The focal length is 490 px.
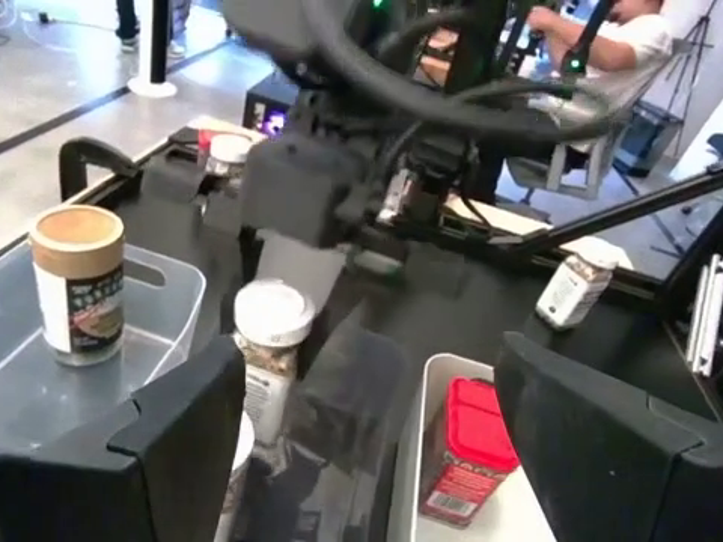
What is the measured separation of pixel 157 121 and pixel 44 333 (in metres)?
2.668

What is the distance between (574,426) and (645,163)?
415.9 centimetres

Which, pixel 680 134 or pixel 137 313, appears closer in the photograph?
pixel 137 313

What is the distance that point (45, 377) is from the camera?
14.22 inches

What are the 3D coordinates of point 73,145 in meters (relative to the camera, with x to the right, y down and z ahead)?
(-0.350, -0.153, 0.565)

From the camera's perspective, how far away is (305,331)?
0.274 meters

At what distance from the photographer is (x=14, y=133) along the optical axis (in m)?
2.214

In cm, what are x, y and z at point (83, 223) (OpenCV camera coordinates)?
(-20.0, -3.4, 33.5)

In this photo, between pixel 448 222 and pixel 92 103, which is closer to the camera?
pixel 448 222

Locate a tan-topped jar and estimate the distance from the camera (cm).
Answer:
(79,282), 32.3 cm

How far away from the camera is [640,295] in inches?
28.25

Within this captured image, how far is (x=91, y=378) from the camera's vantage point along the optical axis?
0.373m

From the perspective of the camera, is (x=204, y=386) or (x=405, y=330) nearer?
(x=204, y=386)

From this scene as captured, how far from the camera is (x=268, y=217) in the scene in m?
0.216

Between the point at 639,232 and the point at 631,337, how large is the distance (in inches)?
112.70

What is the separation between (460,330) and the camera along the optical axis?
1.858ft

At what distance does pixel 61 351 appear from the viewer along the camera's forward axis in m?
0.362

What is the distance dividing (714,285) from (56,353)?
2.392ft
